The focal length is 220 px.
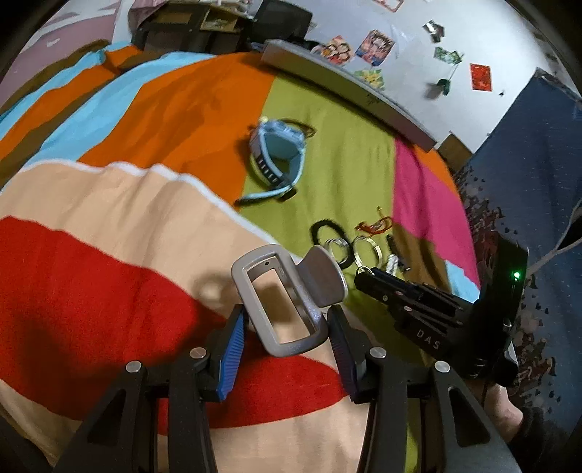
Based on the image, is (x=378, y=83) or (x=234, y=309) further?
(x=378, y=83)

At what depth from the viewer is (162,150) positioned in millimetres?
165

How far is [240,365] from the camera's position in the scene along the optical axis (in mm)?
123

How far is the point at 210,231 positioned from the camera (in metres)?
0.154

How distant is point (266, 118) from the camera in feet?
0.720

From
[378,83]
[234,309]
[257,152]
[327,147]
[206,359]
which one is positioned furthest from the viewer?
[378,83]

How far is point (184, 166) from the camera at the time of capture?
0.541 ft

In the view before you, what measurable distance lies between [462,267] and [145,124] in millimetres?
545

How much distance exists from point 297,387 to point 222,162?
0.193 metres

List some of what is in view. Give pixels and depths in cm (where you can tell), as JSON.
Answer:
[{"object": "light blue watch", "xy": [276, 153], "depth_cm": 21.8}, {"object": "blanket", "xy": [109, 218], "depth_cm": 12.2}, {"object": "red cord bracelet", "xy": [378, 226]}, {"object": "larger silver bangle", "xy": [367, 249]}, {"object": "black hair tie", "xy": [319, 225]}]

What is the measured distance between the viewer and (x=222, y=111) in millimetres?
204

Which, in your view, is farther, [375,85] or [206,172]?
[375,85]

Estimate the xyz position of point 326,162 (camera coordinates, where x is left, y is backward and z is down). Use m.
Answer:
(-0.048, -0.256, -0.111)

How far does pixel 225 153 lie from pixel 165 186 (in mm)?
71

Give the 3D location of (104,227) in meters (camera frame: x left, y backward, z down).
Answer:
(0.128, -0.117, -0.018)

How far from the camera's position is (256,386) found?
11.9cm

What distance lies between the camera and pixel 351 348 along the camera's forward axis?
0.078 metres

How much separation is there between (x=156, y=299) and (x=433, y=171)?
0.485 m
